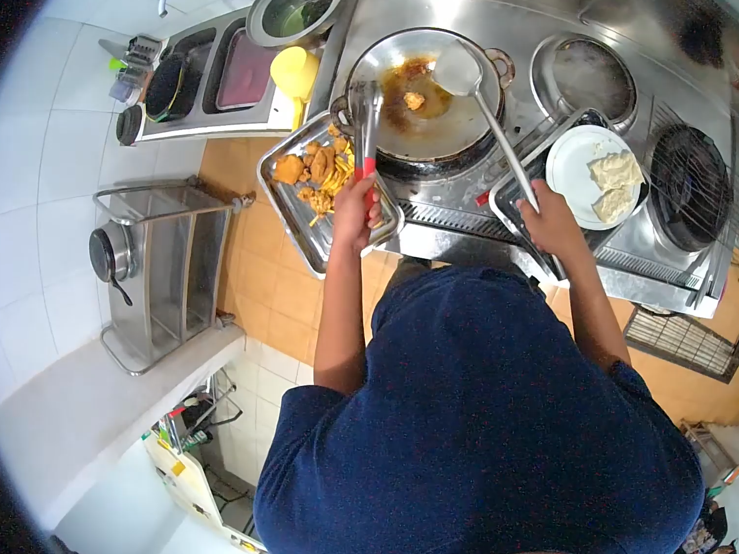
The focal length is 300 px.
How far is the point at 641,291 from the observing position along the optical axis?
21.97 inches

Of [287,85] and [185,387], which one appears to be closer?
[287,85]

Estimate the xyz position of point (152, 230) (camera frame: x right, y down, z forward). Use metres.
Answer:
(-0.899, -0.177, 0.978)

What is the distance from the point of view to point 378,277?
4.977 feet

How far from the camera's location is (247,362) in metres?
1.945

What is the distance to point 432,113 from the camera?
23.77 inches

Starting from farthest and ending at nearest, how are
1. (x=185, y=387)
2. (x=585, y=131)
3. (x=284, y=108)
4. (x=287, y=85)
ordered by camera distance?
(x=185, y=387), (x=284, y=108), (x=287, y=85), (x=585, y=131)

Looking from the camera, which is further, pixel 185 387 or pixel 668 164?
pixel 185 387

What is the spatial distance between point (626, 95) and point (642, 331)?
5.088 ft

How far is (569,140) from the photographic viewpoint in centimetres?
46.6

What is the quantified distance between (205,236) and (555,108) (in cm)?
161.5

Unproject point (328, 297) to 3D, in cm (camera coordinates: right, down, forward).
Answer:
(-6.6, 3.2, 47.9)

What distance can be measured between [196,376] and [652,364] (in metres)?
2.983

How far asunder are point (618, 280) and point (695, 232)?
343 mm

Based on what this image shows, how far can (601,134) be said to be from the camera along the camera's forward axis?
428 mm

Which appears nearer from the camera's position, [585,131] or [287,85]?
[585,131]

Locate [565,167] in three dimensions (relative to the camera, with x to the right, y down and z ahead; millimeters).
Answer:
(395, -228, 491)

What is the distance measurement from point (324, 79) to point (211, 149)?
47.34 inches

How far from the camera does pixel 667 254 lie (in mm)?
538

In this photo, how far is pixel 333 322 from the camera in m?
0.473

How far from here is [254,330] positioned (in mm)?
1999

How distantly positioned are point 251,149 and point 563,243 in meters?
1.659

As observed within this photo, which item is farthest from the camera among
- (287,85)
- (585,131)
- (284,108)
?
(284,108)
